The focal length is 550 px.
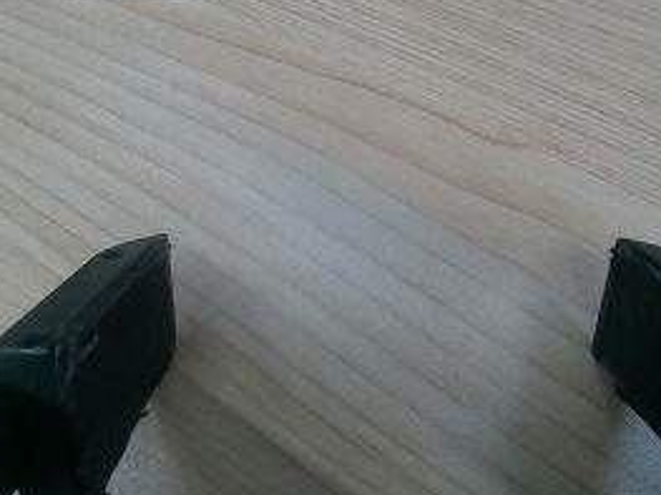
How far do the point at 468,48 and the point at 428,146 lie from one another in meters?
0.037

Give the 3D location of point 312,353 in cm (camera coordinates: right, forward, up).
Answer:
(-0.4, 11.0, -2.1)

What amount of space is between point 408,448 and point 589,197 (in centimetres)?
7.2

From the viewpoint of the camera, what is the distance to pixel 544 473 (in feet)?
0.316

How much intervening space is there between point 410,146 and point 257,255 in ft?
0.154

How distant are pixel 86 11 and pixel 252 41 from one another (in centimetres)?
5.4

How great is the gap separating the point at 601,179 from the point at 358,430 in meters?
0.082

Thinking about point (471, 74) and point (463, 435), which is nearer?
point (463, 435)

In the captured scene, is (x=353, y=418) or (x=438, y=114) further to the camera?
(x=438, y=114)

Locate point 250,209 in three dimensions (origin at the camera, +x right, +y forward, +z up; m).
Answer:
(-0.019, 0.129, 0.009)

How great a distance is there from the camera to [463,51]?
15.1 centimetres

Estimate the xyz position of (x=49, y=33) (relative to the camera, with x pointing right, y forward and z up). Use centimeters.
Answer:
(-8.3, 16.0, 6.3)

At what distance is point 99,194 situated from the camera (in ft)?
0.435

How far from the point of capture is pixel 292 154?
136 mm

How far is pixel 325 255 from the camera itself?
12.2 centimetres

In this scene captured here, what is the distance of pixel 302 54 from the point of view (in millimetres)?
153

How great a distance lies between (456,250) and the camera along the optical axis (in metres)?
0.121

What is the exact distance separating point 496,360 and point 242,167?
0.074m

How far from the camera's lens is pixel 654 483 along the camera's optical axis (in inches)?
3.65

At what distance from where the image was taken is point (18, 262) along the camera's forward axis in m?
0.123
